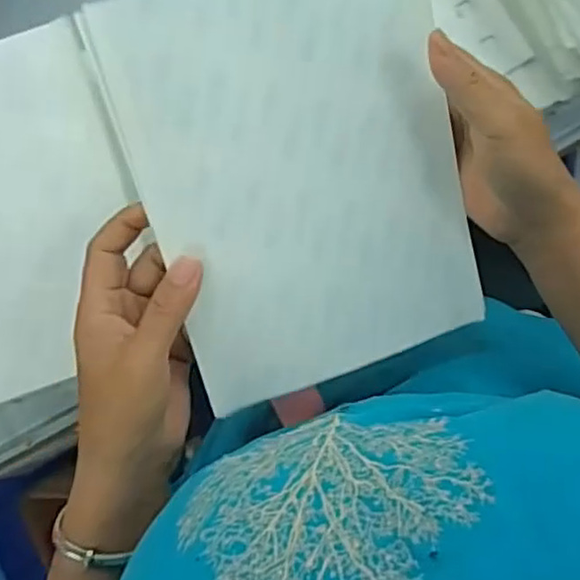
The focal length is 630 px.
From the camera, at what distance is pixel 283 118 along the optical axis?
13.01 inches

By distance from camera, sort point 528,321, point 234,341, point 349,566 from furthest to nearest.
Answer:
point 528,321 → point 234,341 → point 349,566

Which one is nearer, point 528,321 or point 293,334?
point 293,334

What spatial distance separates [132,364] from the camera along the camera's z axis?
1.112ft

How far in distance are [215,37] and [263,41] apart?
24 millimetres

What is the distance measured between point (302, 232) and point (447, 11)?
0.909ft

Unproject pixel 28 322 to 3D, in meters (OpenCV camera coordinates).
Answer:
(-0.167, 0.016, 0.450)

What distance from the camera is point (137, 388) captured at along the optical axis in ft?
1.11

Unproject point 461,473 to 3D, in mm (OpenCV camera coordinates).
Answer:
(77, 78, 284)

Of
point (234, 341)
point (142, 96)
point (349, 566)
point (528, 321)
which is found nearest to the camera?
point (349, 566)

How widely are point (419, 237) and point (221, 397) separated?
0.470 ft

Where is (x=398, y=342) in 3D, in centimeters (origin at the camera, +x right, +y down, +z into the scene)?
(6.7, 2.9, 38.1)

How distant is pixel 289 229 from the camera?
351mm

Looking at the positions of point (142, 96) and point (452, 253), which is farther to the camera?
point (452, 253)

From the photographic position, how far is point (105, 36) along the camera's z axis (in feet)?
0.99

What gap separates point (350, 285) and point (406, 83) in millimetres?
119

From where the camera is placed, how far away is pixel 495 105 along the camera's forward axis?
1.000 ft

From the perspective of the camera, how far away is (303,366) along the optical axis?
0.37 m

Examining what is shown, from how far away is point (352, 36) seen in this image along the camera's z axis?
31.9cm

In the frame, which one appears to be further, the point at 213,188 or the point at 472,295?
the point at 472,295

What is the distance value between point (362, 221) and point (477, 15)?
0.874ft

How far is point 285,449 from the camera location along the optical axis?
0.33m

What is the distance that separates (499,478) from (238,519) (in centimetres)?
11.5
